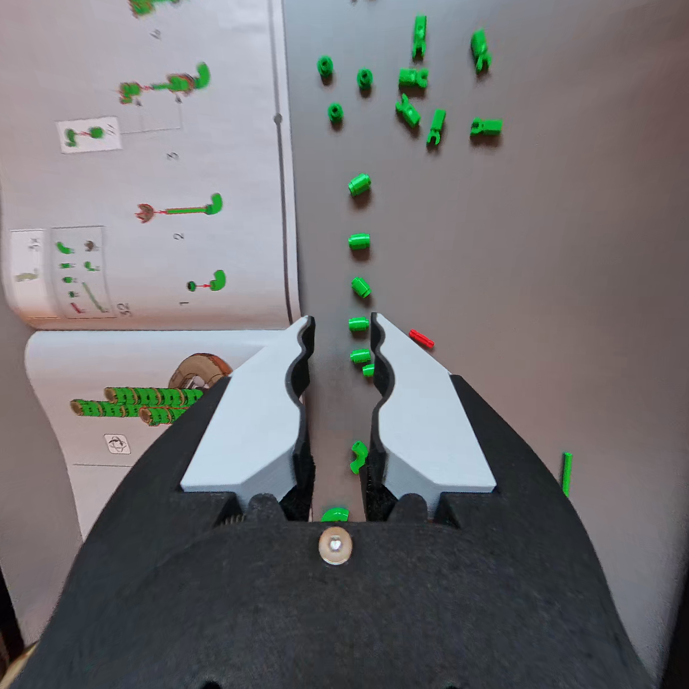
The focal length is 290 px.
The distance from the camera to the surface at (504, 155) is 0.15 meters.
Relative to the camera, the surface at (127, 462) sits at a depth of 0.20 meters.
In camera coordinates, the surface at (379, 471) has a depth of 0.08 meters.
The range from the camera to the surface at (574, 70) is 0.14 meters.
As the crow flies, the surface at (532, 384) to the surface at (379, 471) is 0.14 meters.
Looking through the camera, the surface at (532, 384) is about 0.17 meters away.
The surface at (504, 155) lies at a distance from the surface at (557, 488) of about 0.16 meters.
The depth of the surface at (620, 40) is 0.14 meters.
